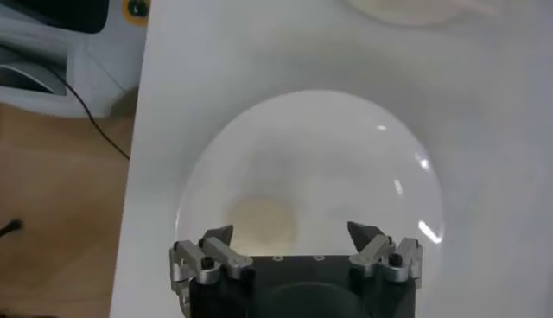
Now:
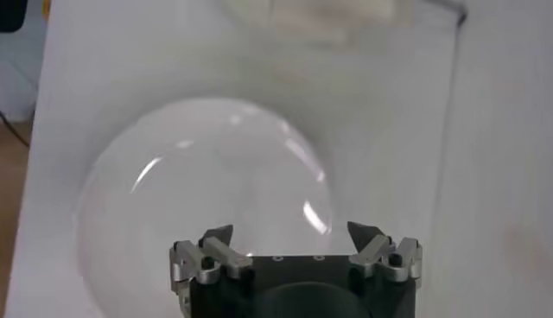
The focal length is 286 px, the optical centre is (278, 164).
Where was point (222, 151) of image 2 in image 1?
[321, 152]
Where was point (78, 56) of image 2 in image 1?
[175, 52]
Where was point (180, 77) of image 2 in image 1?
[276, 70]
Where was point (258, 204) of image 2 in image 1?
[359, 210]
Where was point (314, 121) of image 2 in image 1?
[419, 116]
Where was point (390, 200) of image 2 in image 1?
[507, 208]
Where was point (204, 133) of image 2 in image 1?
[303, 132]
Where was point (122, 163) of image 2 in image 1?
[220, 166]
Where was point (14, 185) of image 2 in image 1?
[94, 180]
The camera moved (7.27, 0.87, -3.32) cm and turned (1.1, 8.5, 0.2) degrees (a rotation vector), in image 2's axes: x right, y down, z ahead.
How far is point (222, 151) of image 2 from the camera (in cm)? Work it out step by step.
Same point in image 1: (321, 152)
Lens distortion: small
Corrected for the turn = (321, 152) rotated by (-1.1, -8.5, -0.2) degrees = (278, 158)
Parallax in x = 278 - 222 = 56 px
Pixels from centre = 278 - 278 = 0 px
Depth = (focal length * move right - pixels from centre * move ahead) / parallax = (286 * 7.27 - 0 * (-3.32)) / 56 = (2079.22 - 0) / 56 = 2079.22 / 56 = 37.1 cm
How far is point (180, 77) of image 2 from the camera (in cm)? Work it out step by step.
Same point in image 1: (276, 70)
Lens distortion: small
Corrected for the turn = (276, 70) rotated by (-1.1, -8.5, -0.2) degrees = (233, 75)
Parallax in x = 233 - 180 = 53 px
Pixels from centre = 233 - 278 = -45 px
Depth = (focal length * move right - pixels from centre * move ahead) / parallax = (286 * 7.27 - (-45) * (-3.32)) / 53 = (2079.22 - 149.4) / 53 = 1929.82 / 53 = 36.4 cm
